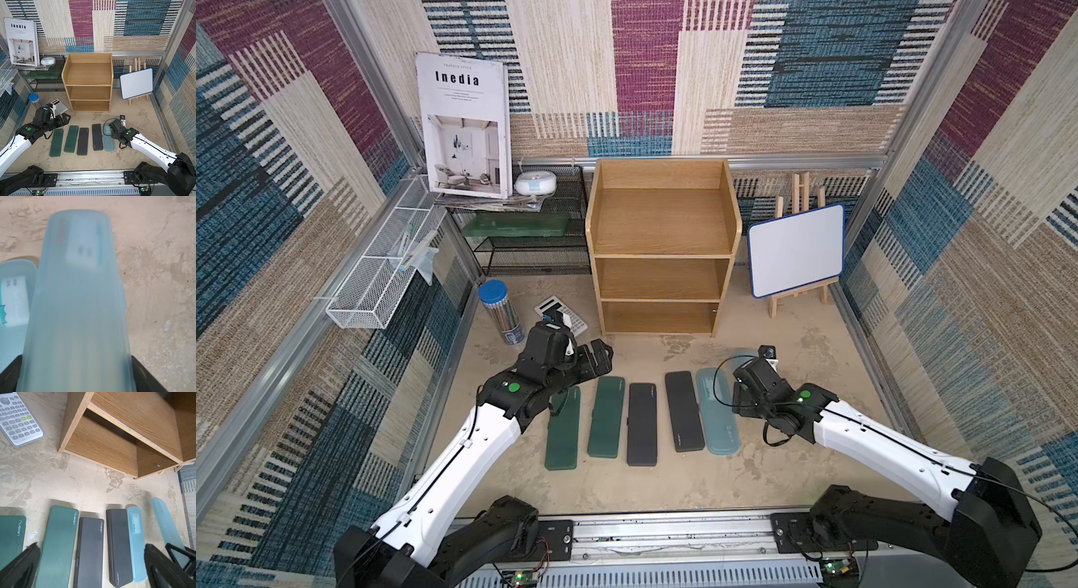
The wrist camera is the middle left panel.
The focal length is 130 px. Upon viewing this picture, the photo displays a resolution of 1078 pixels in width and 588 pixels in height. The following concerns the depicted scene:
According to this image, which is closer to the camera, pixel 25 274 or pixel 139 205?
pixel 25 274

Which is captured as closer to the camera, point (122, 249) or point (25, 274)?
point (25, 274)

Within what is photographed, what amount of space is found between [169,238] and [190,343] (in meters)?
0.151

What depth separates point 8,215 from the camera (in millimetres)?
187

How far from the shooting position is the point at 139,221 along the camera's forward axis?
0.222 meters

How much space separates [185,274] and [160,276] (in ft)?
0.130

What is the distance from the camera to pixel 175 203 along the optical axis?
23.8cm

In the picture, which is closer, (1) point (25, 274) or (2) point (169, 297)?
(1) point (25, 274)

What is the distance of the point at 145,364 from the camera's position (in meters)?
0.195

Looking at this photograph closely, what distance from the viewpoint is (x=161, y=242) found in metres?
0.224

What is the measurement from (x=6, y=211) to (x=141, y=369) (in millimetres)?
268

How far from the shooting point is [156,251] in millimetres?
220

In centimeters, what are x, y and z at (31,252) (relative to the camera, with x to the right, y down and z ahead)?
(-10.5, -6.2, 18.6)

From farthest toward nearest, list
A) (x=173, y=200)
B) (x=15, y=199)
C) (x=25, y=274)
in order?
(x=173, y=200), (x=15, y=199), (x=25, y=274)

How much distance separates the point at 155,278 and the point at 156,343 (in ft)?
0.292

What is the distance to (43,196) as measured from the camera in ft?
0.658

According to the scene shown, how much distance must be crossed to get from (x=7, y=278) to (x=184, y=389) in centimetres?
28.5

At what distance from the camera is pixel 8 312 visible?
0.156m

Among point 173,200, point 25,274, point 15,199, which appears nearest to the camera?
point 25,274

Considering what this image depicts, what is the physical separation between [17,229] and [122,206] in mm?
178

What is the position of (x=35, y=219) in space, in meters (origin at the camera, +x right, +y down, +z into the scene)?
(-0.103, -0.115, 0.194)

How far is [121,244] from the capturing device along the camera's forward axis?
212 millimetres

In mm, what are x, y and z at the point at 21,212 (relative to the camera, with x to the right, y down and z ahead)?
(-127, -127, 191)
